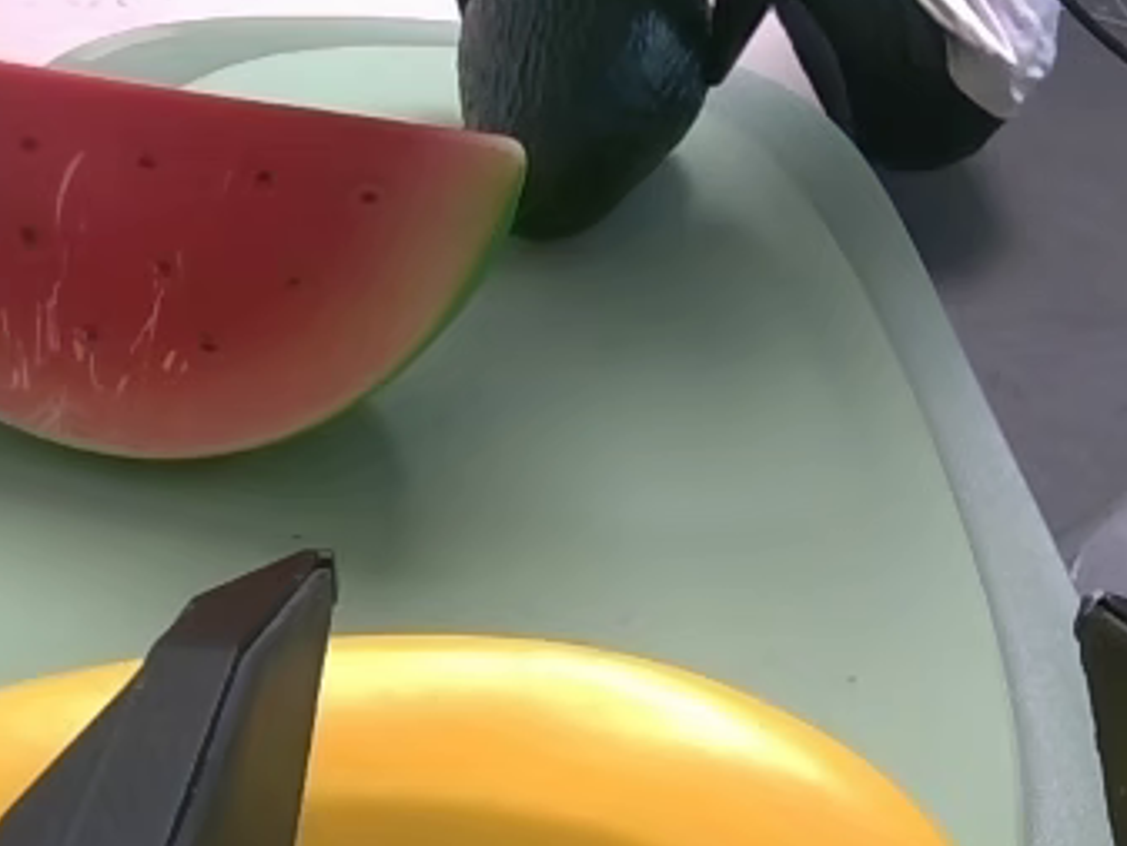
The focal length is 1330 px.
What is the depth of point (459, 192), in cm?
18.9
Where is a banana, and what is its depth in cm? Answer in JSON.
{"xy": [603, 794], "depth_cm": 15.3}
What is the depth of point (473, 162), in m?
0.186
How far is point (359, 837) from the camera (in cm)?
15.8
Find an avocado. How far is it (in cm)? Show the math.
Position in the image: (586, 11)
Edge pixels: (459, 66), (700, 66)
Size in the image = 700 - 459 = 241 px
Real size ≈ 5.3 cm
Distance from the camera = focal length * real size / size in the image = 1330 * 5.3 / 241 = 29.2 cm
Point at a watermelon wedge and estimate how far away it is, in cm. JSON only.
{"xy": [135, 269], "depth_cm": 19.6}
